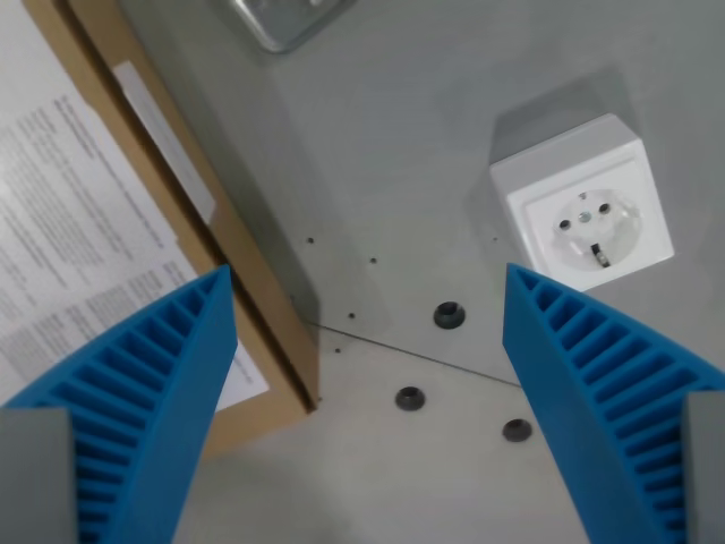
### Depth reading at the spot at pixel x=670, y=118?
34cm or so.

### Let me know the depth of the spot at pixel x=467, y=85.
The depth is 33cm.

### For my depth test, please say which of the spot at pixel x=410, y=475 and the brown cardboard box @ x=244, y=283 is the farther object. It may not be in the frame, in which case answer "skip".
The spot at pixel x=410, y=475 is the farther one.

### Depth to the white socket, please. It may not be in the frame, in which case answer "skip".
32cm from the camera.

